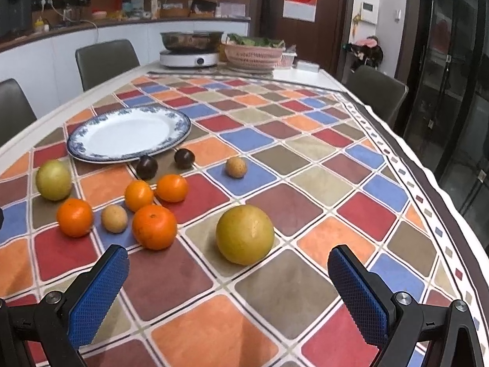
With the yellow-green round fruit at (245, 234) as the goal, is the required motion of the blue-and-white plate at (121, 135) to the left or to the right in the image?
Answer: Right
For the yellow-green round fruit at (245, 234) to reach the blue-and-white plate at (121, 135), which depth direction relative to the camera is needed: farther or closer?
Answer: Farther
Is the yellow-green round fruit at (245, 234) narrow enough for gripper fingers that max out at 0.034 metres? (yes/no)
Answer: No
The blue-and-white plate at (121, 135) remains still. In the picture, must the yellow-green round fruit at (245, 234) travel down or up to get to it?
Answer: Up
